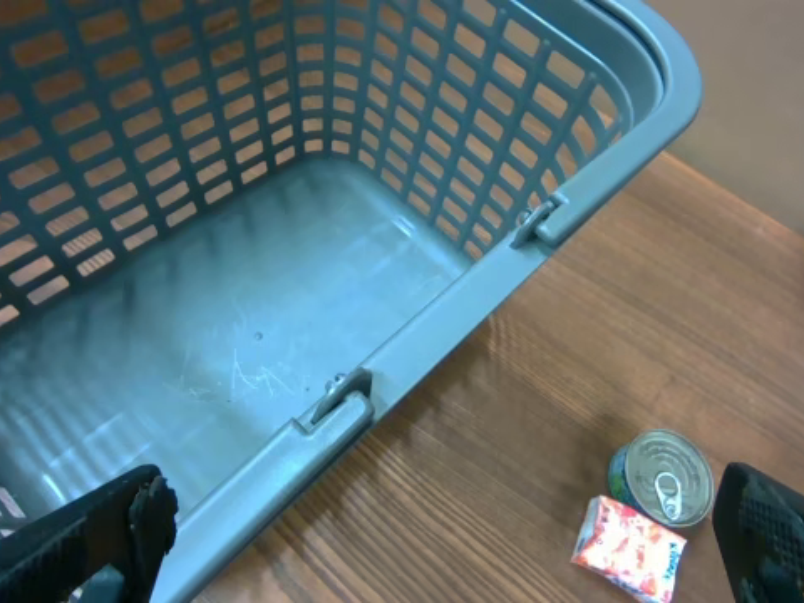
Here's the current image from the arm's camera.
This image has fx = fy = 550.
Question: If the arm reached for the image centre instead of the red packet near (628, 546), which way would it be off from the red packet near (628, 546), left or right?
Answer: Left

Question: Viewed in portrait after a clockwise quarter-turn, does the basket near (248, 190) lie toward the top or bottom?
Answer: Top

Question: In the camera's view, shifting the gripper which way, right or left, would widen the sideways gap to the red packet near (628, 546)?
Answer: Left

